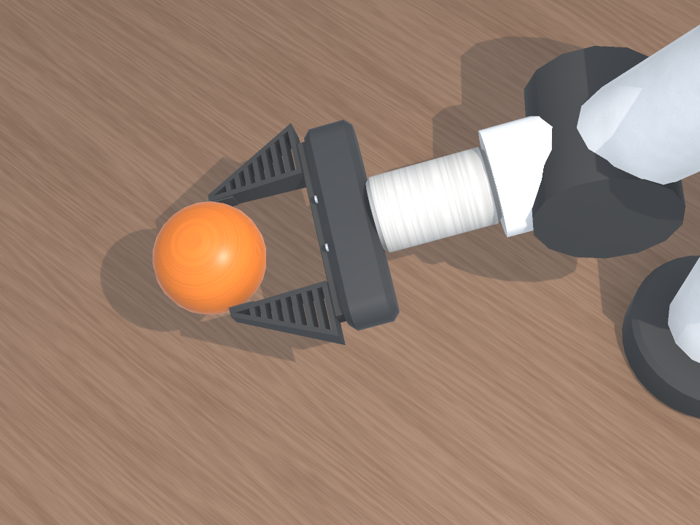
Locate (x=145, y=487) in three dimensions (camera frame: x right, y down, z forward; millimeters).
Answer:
(-140, 154, 724)

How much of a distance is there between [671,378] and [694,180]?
20.2cm

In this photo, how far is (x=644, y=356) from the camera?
0.749m

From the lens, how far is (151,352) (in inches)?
30.47

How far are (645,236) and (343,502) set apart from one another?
268 millimetres

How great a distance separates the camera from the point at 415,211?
658mm

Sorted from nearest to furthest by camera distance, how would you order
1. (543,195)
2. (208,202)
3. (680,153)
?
1. (680,153)
2. (543,195)
3. (208,202)

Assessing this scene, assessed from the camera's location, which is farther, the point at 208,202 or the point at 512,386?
the point at 512,386

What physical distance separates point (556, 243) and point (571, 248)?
12mm

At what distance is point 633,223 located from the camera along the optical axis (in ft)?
2.127

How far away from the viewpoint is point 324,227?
676 millimetres

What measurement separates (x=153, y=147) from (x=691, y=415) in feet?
1.525

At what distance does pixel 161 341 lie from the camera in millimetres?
779

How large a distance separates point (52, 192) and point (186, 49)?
0.582 feet

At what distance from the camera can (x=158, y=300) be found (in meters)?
0.796

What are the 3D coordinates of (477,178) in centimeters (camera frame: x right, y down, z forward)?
(7.9, -5.2, 65.4)

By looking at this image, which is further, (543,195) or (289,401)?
(289,401)

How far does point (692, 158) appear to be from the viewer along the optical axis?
571mm

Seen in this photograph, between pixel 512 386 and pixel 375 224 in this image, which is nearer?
pixel 375 224

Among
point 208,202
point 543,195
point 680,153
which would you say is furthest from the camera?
point 208,202

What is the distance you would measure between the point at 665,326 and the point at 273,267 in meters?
0.292

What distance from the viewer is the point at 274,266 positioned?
81.3 centimetres

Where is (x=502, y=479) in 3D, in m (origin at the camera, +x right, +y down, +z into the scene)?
(0.106, 0.150, 0.734)
